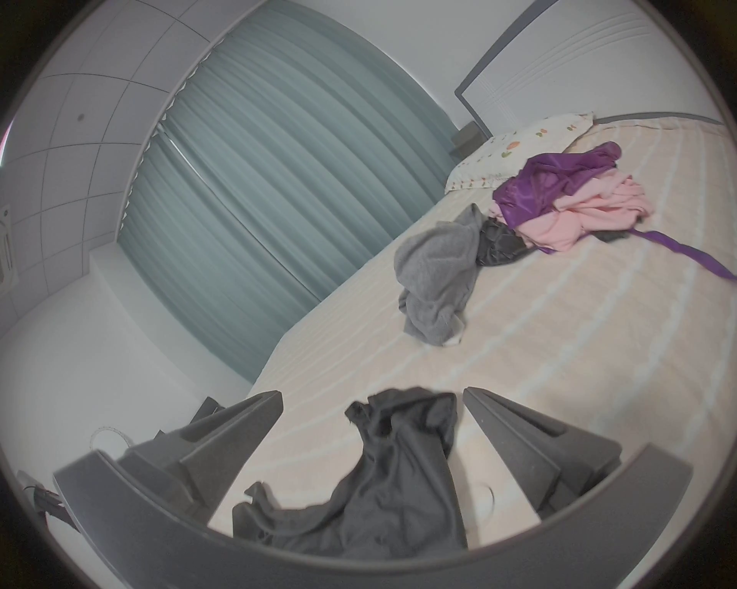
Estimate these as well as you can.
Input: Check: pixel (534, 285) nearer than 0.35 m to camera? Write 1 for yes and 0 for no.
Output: 1
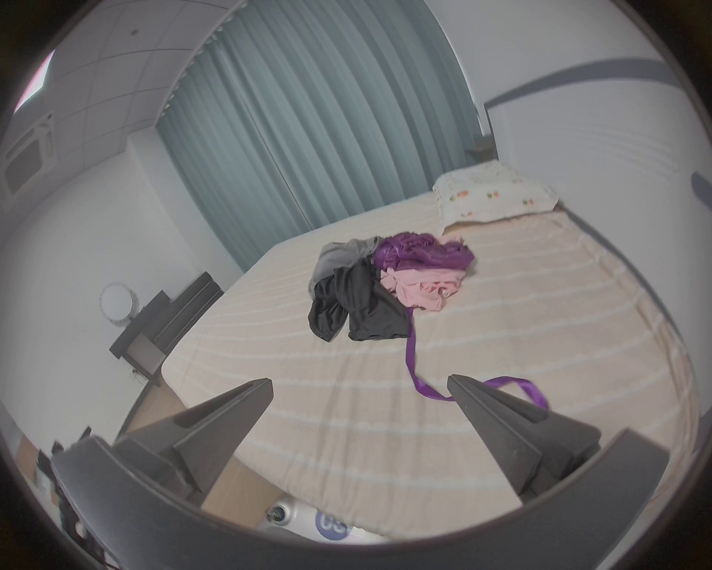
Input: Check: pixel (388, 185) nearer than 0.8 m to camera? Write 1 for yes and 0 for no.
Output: 0
